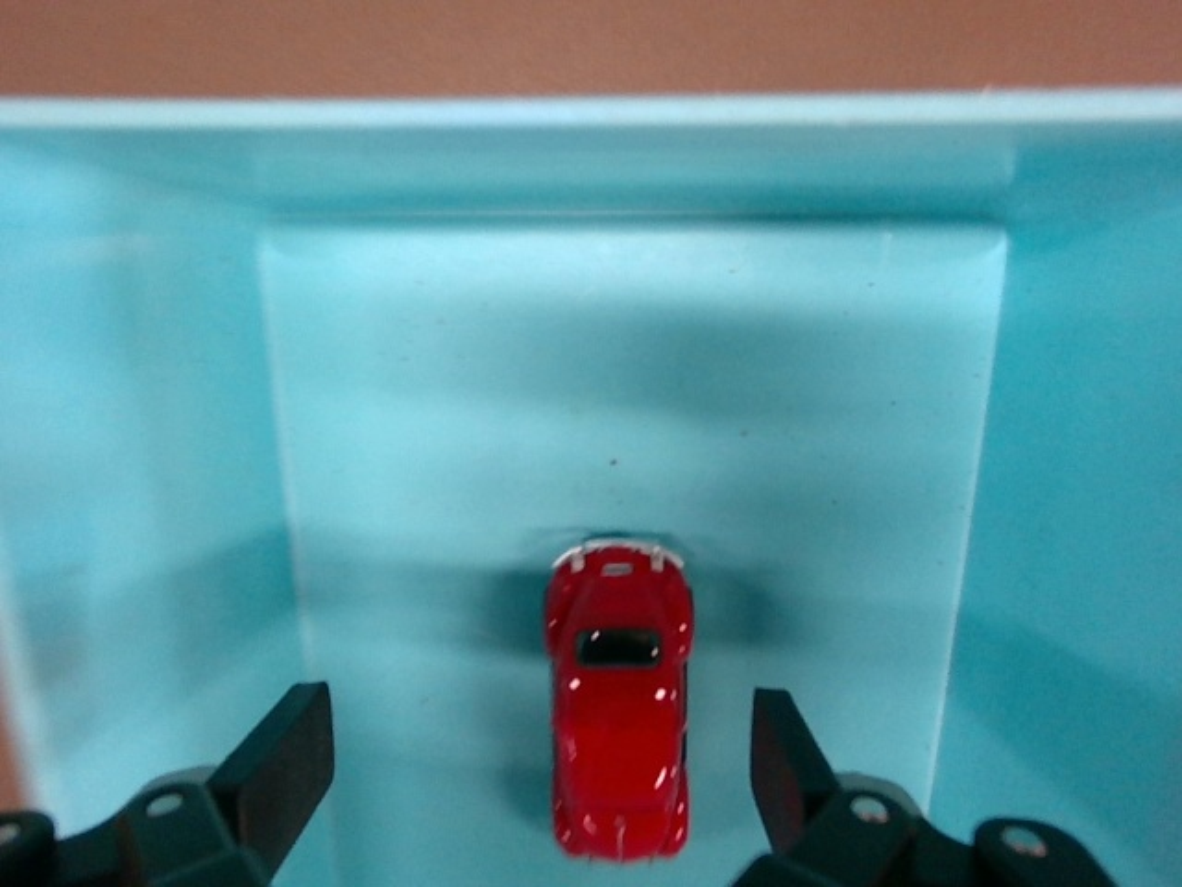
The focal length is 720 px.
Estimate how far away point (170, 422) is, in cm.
18.5
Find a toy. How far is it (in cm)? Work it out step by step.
Pixel: (623, 723)
Endpoints: (553, 701), (686, 701)
Apparent size = 686 - 553 = 133 px
Physical size ~ 3.8 cm
Distance = focal length * physical size / apparent size = 720 * 3.8 / 133 = 20.6 cm
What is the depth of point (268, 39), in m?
0.20
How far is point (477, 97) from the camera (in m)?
0.20
